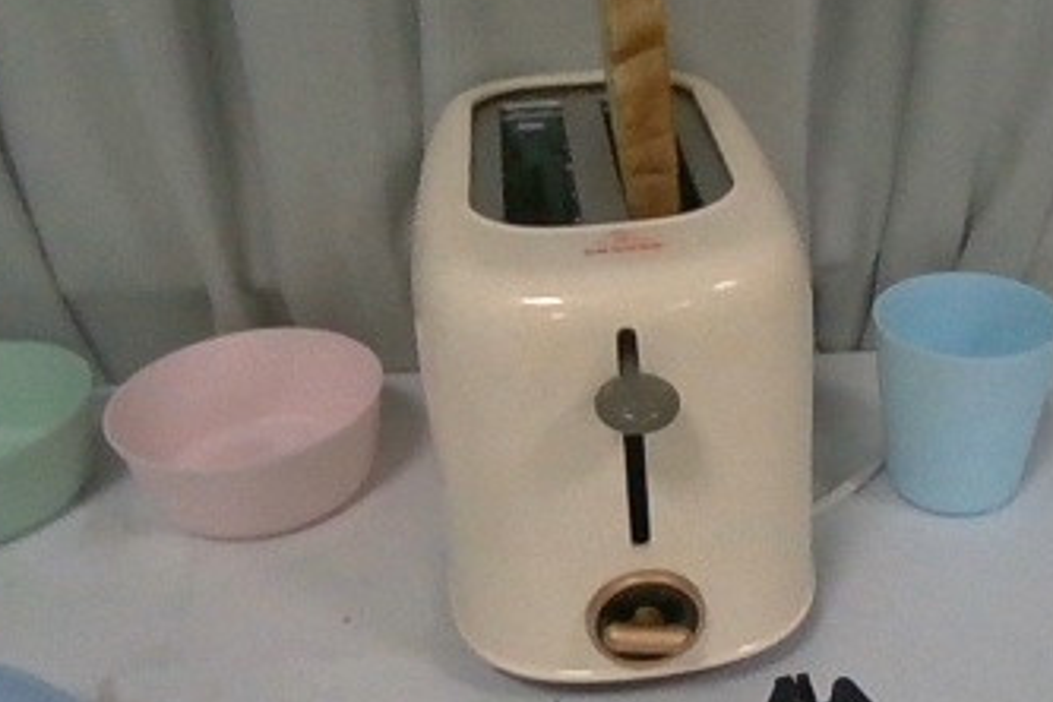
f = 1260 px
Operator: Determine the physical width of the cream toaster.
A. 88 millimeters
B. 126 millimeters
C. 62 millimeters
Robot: B.
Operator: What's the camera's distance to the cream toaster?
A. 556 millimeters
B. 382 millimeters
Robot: B.
